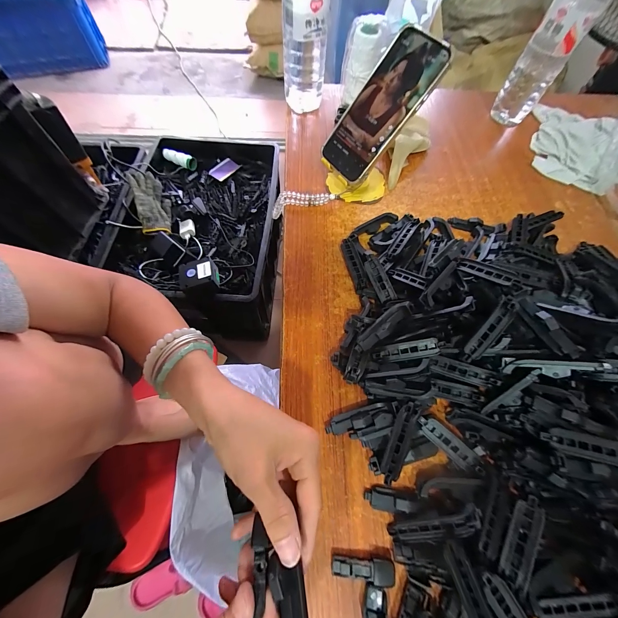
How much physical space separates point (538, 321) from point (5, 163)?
909mm

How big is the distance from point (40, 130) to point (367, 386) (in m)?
0.861

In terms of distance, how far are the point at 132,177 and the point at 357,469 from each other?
34.40 inches

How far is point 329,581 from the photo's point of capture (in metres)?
0.221

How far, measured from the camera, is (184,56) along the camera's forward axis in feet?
5.829

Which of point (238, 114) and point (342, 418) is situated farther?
point (238, 114)

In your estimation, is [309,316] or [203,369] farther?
[309,316]

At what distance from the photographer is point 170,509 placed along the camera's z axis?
40.0 centimetres

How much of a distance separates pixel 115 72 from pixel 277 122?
1.105m

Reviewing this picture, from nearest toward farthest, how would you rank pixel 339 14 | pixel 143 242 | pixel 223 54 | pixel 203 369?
pixel 203 369 → pixel 143 242 → pixel 339 14 → pixel 223 54

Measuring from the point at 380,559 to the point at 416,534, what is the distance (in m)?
0.037

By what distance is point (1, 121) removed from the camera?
49.8 cm

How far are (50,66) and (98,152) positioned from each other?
1394mm

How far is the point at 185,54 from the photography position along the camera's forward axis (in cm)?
177.4

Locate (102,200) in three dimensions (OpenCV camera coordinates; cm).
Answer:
(-57.0, -29.8, 73.6)

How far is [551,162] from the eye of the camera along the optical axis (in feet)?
1.515

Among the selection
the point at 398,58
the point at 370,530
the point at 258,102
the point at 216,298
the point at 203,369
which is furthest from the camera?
the point at 258,102

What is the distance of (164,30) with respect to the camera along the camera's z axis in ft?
6.355

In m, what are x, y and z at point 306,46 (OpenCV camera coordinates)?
(-0.003, -0.404, 0.411)

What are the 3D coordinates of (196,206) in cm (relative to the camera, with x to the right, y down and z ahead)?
(-34.0, -30.9, 80.6)

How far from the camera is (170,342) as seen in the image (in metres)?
0.233

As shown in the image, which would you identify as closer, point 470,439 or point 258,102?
point 470,439

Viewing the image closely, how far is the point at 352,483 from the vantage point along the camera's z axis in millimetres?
251
